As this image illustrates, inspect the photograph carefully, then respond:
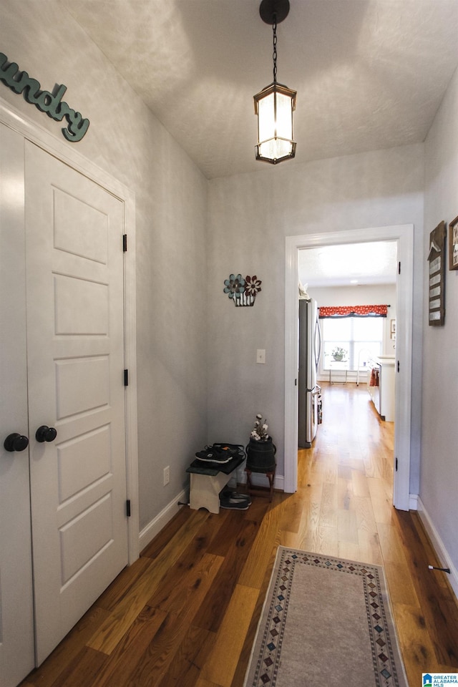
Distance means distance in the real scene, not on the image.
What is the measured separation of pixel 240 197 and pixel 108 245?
61.2 inches

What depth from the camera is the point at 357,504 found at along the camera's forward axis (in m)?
2.48

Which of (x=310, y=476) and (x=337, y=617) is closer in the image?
(x=337, y=617)

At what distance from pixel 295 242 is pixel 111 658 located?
2.71 m

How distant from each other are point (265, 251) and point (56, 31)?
181 centimetres

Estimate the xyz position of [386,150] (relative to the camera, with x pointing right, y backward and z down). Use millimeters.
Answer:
(1196, -2402, -1462)

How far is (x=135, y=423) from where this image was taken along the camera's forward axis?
187cm

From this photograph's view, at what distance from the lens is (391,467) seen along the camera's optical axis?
318cm

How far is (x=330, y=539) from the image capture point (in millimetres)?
2064

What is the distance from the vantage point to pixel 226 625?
1.44m

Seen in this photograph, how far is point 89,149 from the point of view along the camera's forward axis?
4.96ft

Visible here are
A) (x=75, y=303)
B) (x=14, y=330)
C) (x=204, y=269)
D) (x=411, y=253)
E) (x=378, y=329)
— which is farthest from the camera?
(x=378, y=329)

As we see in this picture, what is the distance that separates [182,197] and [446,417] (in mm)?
2310

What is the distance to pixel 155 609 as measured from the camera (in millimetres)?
1522

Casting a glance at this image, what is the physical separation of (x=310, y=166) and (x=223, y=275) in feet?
3.71

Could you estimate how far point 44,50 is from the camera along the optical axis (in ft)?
4.15

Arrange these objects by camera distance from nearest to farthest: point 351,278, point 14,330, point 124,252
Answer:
point 14,330, point 124,252, point 351,278

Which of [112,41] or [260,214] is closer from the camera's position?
[112,41]

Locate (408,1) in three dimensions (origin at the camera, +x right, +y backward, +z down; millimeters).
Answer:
(744, -1314, -1421)

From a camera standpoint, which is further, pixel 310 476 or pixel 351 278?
pixel 351 278

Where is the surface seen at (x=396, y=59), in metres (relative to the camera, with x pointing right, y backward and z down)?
(0.85, -1.60, -1.44)

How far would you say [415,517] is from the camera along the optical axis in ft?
7.55

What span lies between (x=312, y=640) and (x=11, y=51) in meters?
2.61
